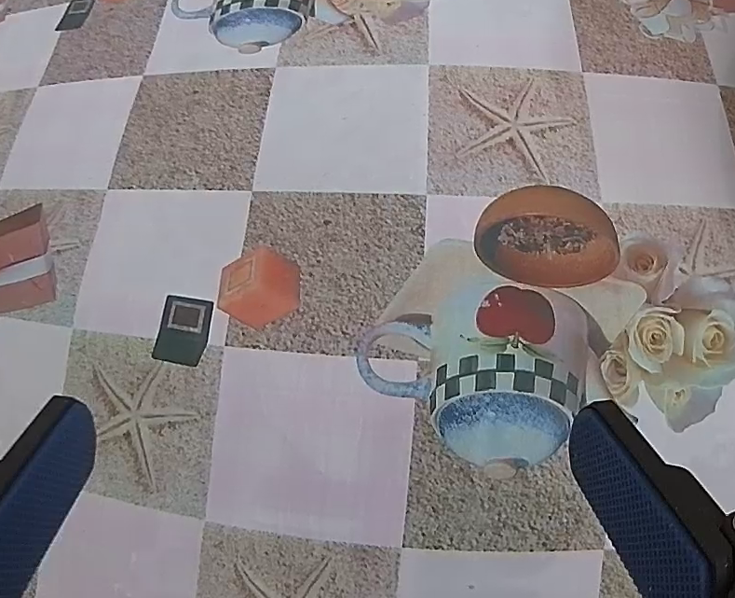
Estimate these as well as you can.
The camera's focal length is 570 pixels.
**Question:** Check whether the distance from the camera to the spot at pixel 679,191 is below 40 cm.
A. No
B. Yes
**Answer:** B

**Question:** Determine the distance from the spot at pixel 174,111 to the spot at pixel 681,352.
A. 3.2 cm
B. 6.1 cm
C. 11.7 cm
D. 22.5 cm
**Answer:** D

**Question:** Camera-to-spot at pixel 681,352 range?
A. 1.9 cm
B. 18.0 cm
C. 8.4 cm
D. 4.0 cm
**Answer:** B

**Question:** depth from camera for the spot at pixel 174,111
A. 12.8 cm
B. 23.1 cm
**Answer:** B

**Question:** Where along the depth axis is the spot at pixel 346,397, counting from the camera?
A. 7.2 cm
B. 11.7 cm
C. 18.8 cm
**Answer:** C

